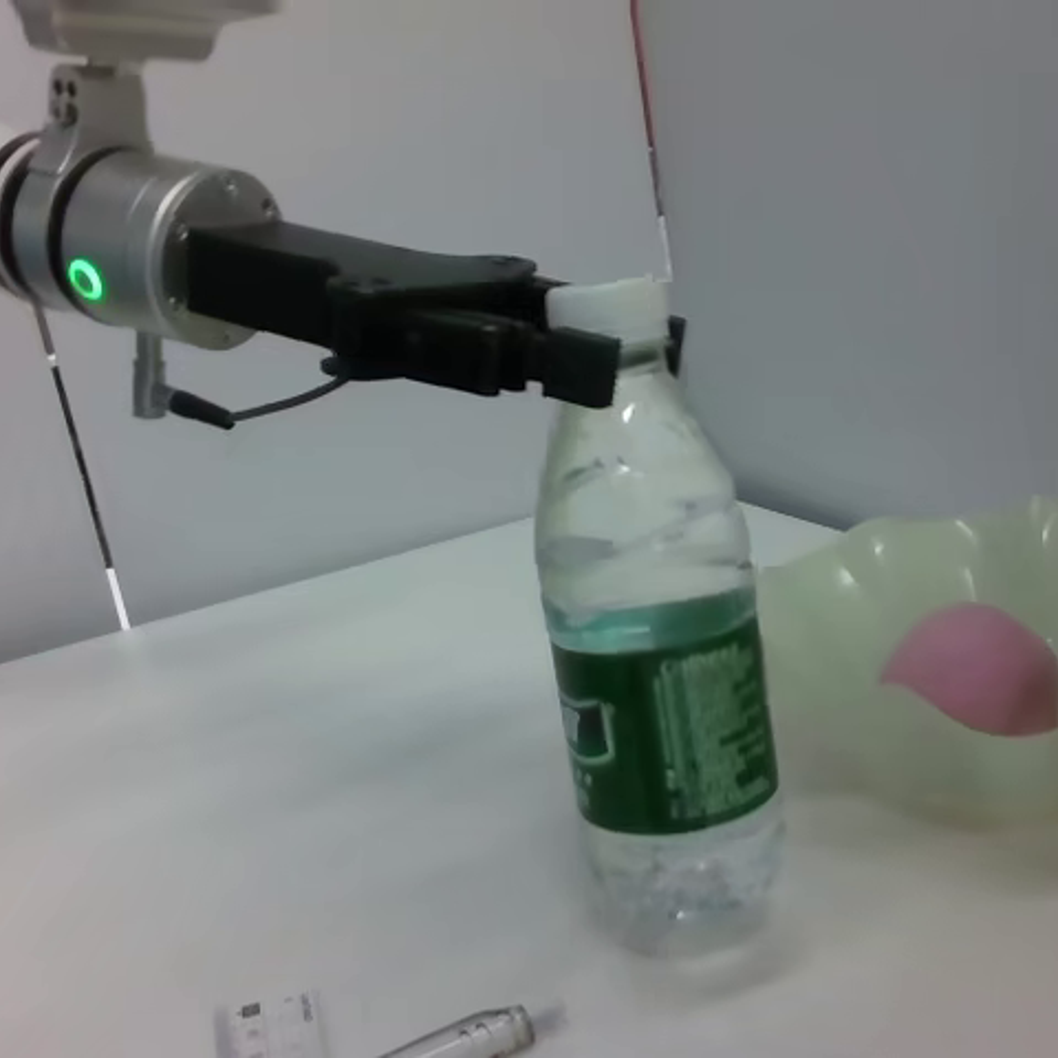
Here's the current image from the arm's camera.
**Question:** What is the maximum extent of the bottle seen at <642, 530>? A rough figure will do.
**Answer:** 20 cm

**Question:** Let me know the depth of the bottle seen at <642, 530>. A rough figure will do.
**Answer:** 36 cm

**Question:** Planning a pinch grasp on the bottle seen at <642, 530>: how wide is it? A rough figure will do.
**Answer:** 6 cm

